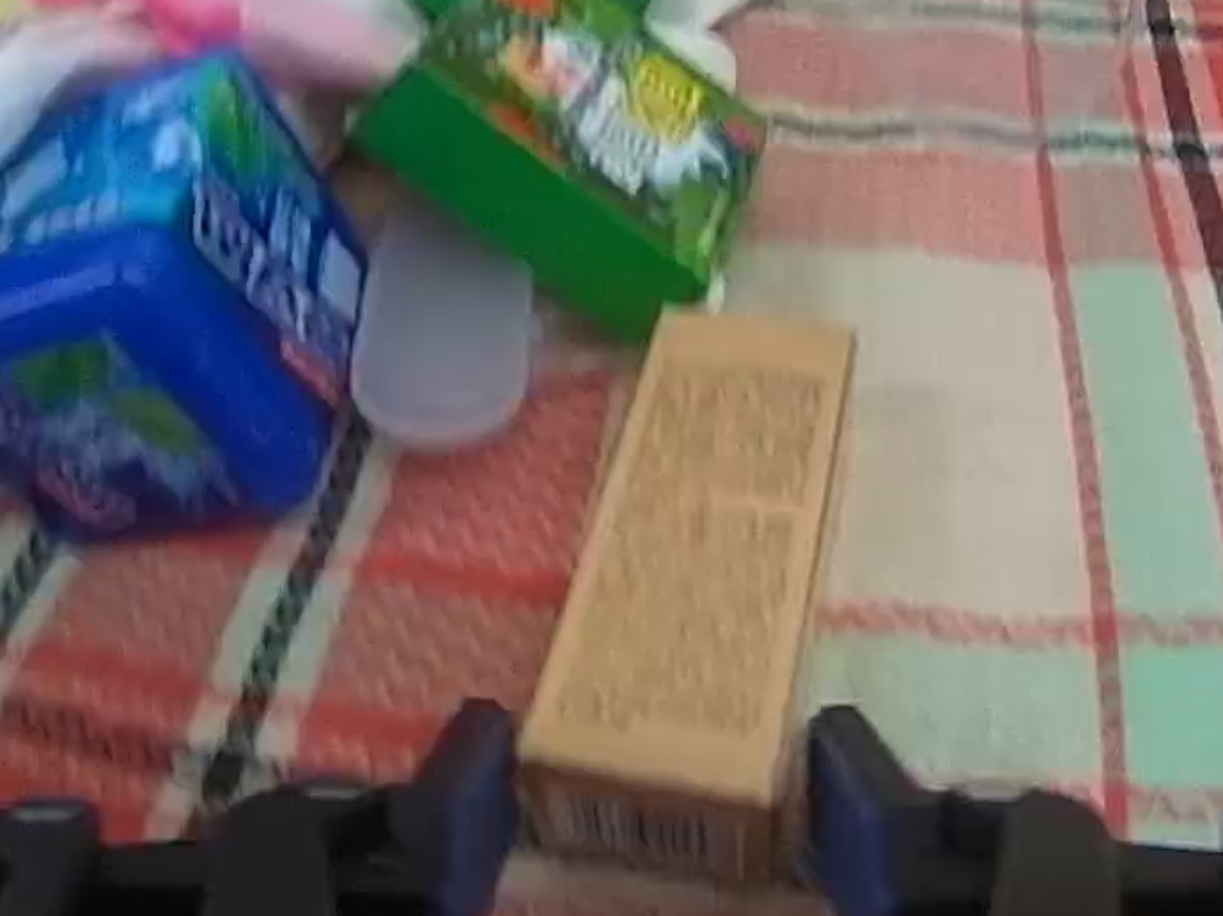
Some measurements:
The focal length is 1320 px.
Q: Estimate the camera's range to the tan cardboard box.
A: ~6.7 inches
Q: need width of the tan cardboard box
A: ~1.2 inches
